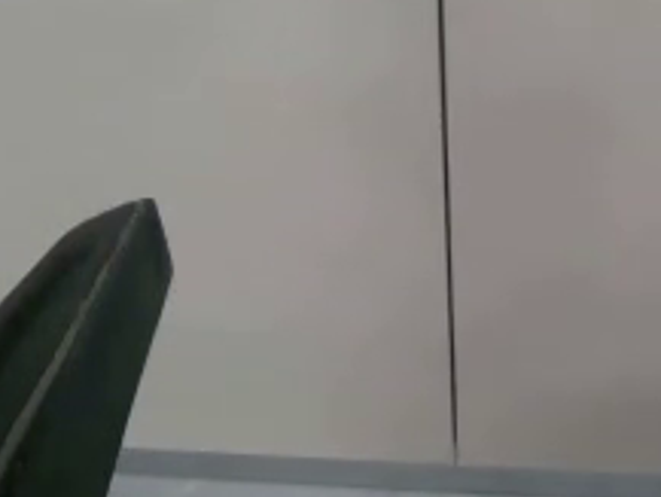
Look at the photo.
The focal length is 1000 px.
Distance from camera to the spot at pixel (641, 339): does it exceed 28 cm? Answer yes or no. Yes
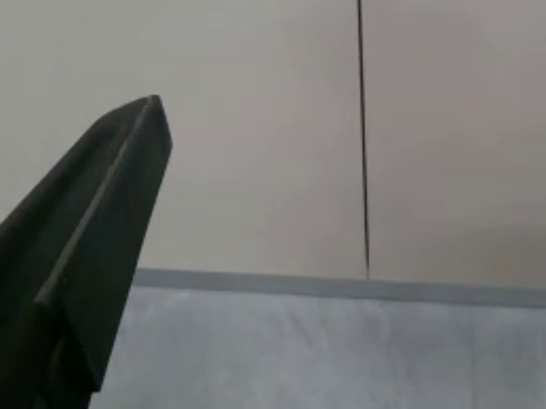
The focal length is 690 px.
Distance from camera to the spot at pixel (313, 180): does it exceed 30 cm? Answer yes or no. Yes
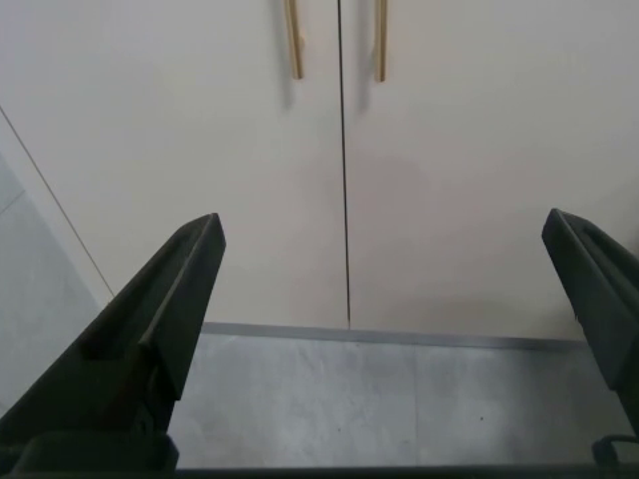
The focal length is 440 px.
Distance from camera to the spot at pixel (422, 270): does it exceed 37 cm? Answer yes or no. Yes
